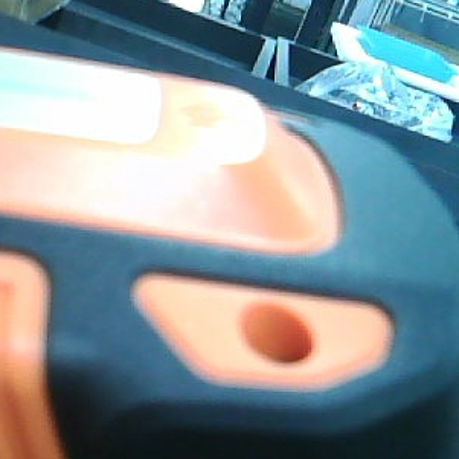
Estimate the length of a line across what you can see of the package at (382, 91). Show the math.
Real span ≈ 25.2 cm
Endpoints: (324, 71), (454, 116)
Span in the image = √((454 − 324)² + (116 − 71)²) = 138 px
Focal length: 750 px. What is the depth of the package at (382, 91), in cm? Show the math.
Distance = focal length × real span / span in the image = 750 × 25.2 / 138 = 137.0 cm
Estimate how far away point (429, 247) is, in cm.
6.7
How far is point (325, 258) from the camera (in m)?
0.06
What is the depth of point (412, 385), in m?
0.06
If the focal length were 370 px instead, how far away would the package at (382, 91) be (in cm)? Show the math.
Distance = focal length × real span / span in the image = 370 × 25.2 / 138 = 67.6 cm
